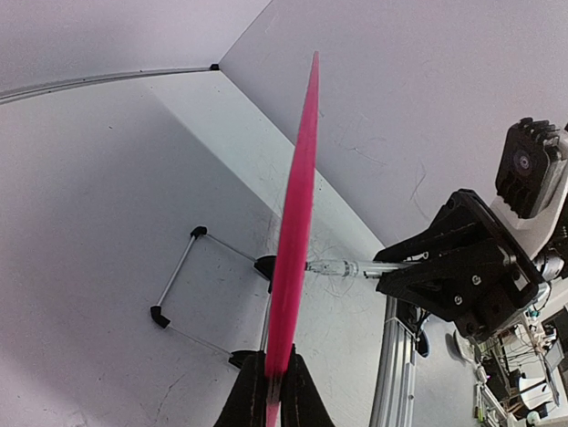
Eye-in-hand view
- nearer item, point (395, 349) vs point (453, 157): Point (395, 349).
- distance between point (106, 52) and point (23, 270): 15 in.
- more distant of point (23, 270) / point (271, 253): Point (271, 253).
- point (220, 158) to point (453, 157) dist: 23 in.
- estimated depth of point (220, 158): 22 in.
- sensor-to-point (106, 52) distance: 17 in.
